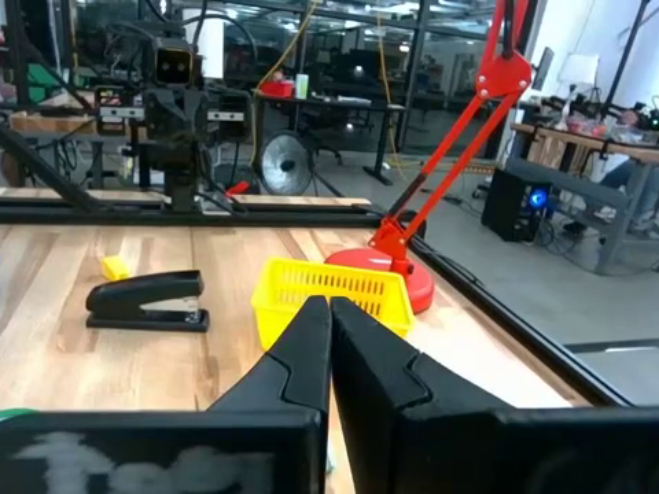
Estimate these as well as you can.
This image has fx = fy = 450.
I'm checking: the spot at pixel (x=475, y=398) further than 10 cm from the camera? Write 1 for yes and 0 for no. -> 0
Please report the distance between the lens and the spot at pixel (x=413, y=294). Round it. Tell me briefly. -> It's 54 cm away.
Relative to the camera, is the spot at pixel (x=26, y=216) nearer than the spot at pixel (x=148, y=316)? Write 1 for yes and 0 for no. -> 0
